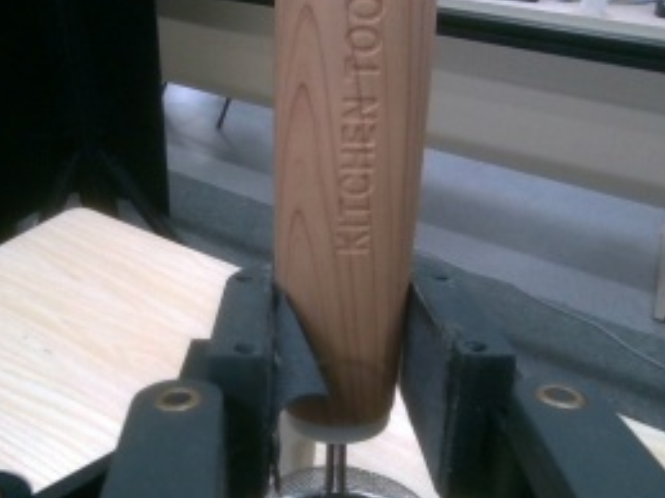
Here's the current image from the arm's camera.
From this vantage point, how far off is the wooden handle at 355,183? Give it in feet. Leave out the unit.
0.3
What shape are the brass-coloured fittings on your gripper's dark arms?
They are round, like small rings.
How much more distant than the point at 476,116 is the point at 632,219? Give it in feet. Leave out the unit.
1.7
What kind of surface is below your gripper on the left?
A pale wood-grain tabletop.
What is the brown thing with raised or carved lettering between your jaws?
It is the wooden handle of a kitchen tool.
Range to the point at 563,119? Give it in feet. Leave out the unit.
5.0
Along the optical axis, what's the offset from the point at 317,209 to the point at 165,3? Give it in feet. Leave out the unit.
5.4
